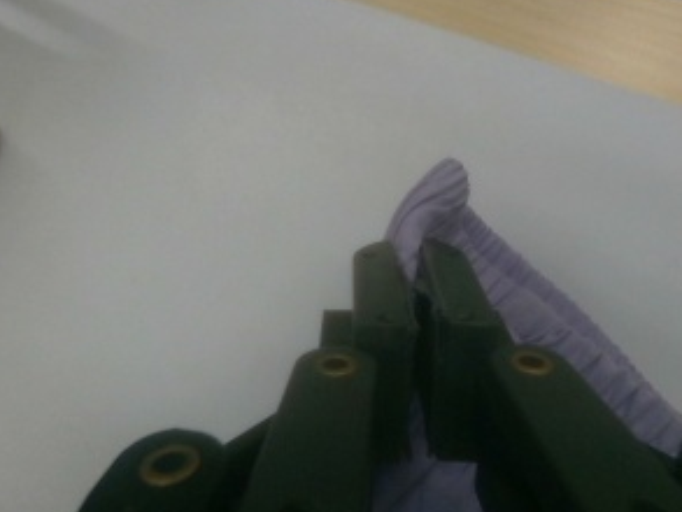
Estimate how far the spot at pixel (203, 22) lies from the ribbed waistband at (496, 259) in the physical scene.
Roughly 19 centimeters
How far from the camera would you say the ribbed waistband at (496, 259) is?
Roughly 15 centimeters
Tell me the distance from the camera to the spot at pixel (611, 308).
Roughly 15 centimeters
Distance of the spot at pixel (548, 308) from the lens?
Roughly 14 centimeters
Is the spot at pixel (457, 434) nearer to the point the photo was taken from than the spot at pixel (66, 343)? True or false?
True
The spot at pixel (438, 268) and the spot at pixel (203, 22): which of them is farther from the lens?
The spot at pixel (203, 22)
Find out if the spot at pixel (10, 133) is farther than 30 centimeters from the camera
True or false?
False
